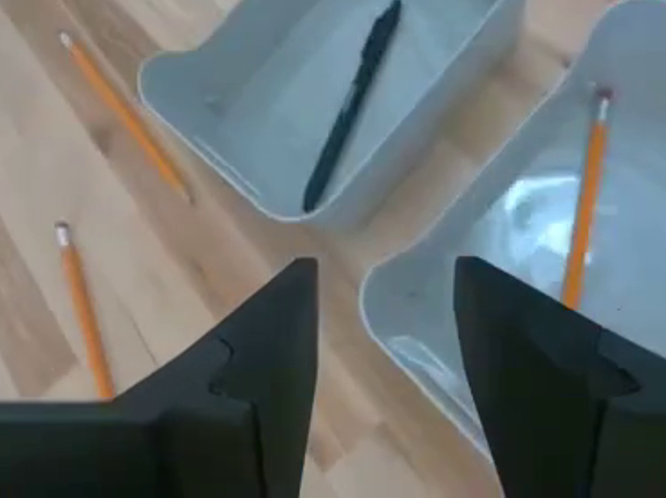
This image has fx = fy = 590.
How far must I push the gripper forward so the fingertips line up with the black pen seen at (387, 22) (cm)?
The black pen seen at (387, 22) is 28.4 centimeters ahead.
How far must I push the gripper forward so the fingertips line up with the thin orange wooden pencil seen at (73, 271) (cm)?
The thin orange wooden pencil seen at (73, 271) is 24.1 centimeters ahead.
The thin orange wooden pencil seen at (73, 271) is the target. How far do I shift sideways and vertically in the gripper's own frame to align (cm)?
The sideways and vertical offset from the gripper's axis to the thin orange wooden pencil seen at (73, 271) is 17.9 centimeters left and 13.7 centimeters down.
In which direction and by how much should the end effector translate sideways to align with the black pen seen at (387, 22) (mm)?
25 millimeters right.
